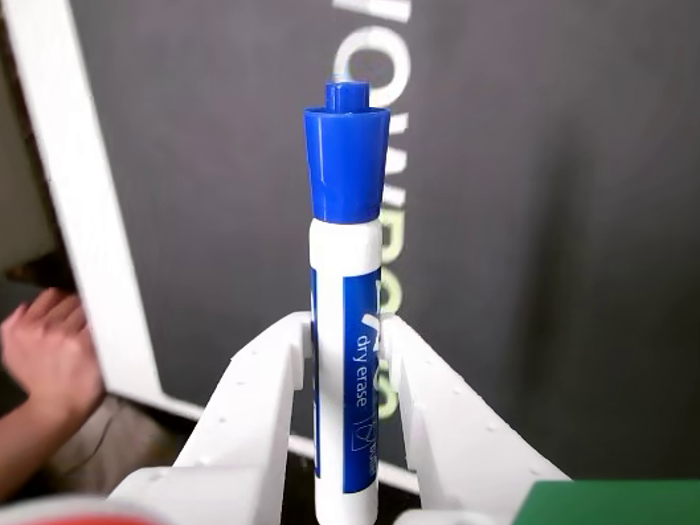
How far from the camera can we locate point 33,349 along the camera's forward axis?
49.5cm

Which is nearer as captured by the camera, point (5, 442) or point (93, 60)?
point (93, 60)

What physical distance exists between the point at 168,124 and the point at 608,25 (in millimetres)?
262

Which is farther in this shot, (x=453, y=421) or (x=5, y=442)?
(x=5, y=442)

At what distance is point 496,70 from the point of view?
0.22 metres

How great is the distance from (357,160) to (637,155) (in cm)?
16.4

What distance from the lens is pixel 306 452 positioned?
1.282 feet

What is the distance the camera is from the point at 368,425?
0.15 m

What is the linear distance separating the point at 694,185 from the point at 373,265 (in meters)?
0.17

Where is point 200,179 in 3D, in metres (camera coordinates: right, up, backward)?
(-0.105, 0.059, -0.321)

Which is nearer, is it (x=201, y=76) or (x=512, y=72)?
(x=512, y=72)

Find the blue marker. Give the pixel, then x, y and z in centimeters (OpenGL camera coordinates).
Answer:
(347, 323), at (-0.1, -1.8, -13.4)

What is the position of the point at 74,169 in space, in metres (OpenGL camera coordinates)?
(-0.224, 0.075, -0.370)

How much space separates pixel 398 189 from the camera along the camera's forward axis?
0.870 feet

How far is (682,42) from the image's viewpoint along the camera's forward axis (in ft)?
0.62

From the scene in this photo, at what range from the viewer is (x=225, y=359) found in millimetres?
386

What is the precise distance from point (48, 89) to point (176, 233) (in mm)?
149

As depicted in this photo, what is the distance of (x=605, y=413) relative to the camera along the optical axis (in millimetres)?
270
